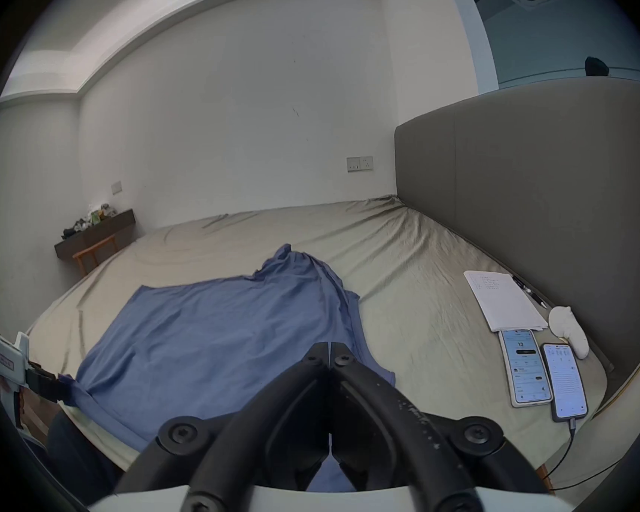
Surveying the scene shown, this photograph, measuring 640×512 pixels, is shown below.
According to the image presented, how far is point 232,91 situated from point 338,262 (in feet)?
4.672

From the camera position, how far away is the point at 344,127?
122.7 centimetres

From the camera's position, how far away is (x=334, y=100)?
1.151 meters

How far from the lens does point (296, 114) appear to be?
119.7cm

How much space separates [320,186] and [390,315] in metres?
1.180

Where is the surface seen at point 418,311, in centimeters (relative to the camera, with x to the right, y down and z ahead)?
(19.5, 11.2, 38.4)

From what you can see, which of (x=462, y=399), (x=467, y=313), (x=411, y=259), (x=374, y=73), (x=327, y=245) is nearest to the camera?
(x=462, y=399)

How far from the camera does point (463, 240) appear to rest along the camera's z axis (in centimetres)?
64.7

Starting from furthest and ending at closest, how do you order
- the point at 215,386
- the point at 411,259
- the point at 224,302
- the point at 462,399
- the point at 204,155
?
1. the point at 204,155
2. the point at 411,259
3. the point at 224,302
4. the point at 215,386
5. the point at 462,399

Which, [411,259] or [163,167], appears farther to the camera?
[163,167]

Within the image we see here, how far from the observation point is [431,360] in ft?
0.911

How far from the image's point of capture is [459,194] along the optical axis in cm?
62.4

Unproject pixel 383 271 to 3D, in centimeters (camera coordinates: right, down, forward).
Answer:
(16.7, 4.2, 54.1)

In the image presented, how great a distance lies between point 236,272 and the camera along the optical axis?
0.633 m

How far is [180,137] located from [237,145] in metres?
0.517

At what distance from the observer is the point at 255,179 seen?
1380 mm

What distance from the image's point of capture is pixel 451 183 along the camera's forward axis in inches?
26.07

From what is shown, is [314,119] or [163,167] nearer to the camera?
[314,119]

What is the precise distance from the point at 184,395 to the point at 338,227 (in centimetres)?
80.5

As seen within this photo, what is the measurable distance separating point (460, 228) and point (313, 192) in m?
1.003

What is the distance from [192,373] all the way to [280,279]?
326mm

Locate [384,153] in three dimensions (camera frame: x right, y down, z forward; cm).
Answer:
(43.0, -69.7, 128.5)

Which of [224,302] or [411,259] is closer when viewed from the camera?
[224,302]
